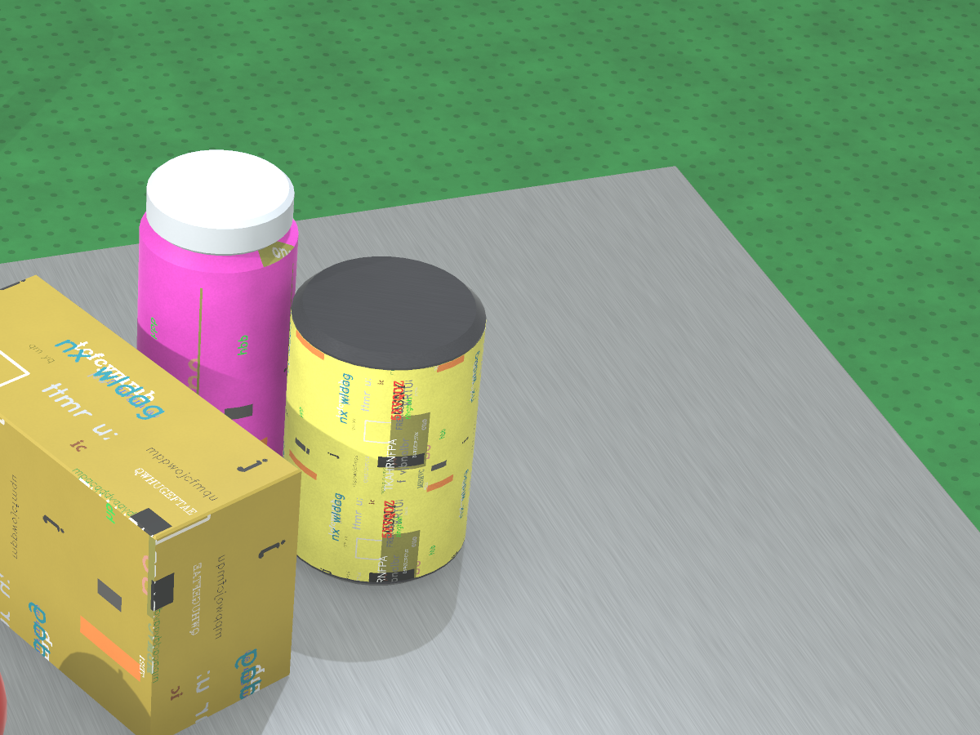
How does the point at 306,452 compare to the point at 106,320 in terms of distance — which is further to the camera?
the point at 106,320

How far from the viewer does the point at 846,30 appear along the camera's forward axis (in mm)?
3435

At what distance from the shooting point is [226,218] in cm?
118.8

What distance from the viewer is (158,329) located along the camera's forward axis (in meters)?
1.218

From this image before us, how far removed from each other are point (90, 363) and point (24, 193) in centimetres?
187.7

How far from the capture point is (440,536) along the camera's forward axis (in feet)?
4.068

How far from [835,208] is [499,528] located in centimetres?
189.1

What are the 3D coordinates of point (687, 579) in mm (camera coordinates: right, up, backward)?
(78, -84, -1265)

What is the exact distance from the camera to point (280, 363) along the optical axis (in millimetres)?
1236

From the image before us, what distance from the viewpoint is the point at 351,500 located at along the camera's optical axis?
3.996 feet

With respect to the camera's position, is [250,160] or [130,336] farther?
[130,336]

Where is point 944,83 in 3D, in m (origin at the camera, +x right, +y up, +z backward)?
(0.477, 0.298, -3.355)

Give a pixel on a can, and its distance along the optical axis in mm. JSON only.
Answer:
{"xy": [383, 416], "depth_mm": 1194}

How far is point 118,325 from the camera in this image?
1.378 metres

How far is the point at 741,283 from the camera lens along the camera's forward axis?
144.6cm

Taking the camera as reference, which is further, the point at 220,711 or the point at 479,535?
the point at 479,535

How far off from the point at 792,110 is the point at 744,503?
6.593ft

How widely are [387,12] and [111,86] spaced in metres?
0.336
